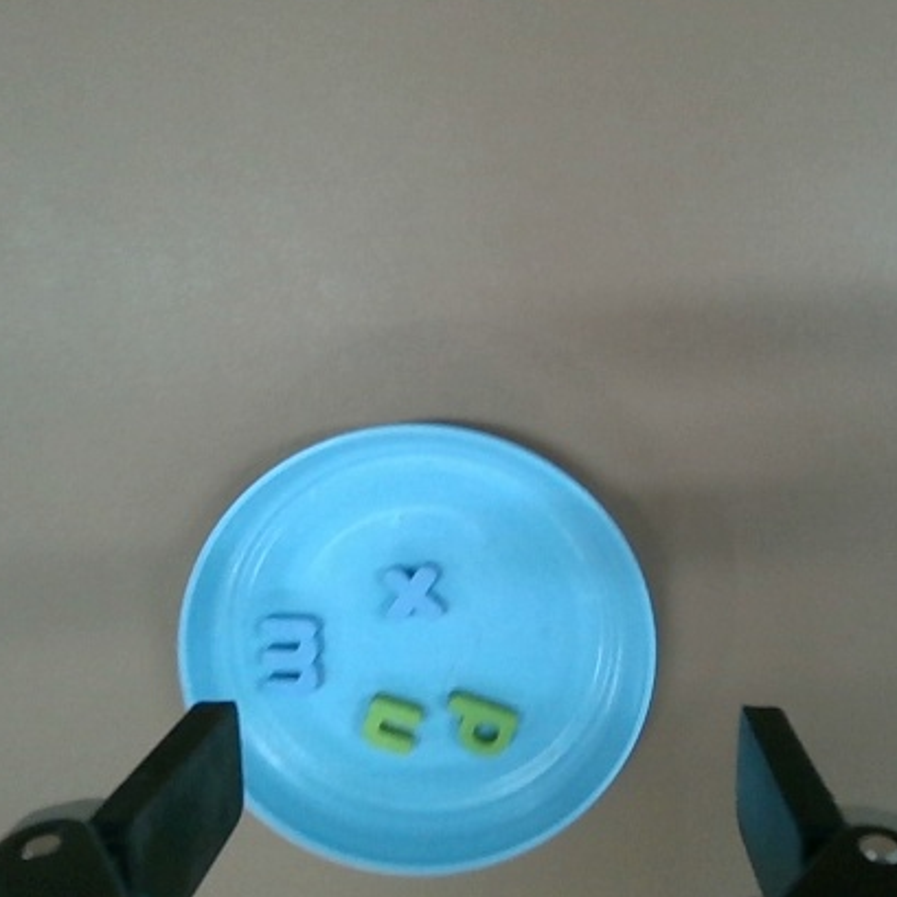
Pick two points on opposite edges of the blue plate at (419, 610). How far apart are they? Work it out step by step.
Actual size: about 19.8 cm
Edges: (305, 451), (538, 841)
Apparent size = sqrt((538 - 305)^2 + (841 - 451)^2) = 454 px
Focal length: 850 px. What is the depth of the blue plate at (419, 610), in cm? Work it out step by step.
Depth = focal length * actual size / apparent size = 850 * 19.8 / 454 = 37.1 cm
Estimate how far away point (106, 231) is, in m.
0.350
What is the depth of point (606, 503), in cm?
37.6
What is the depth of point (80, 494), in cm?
36.6
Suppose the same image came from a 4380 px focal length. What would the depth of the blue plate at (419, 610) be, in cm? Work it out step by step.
Depth = focal length * actual size / apparent size = 4380 * 19.8 / 454 = 191.0 cm
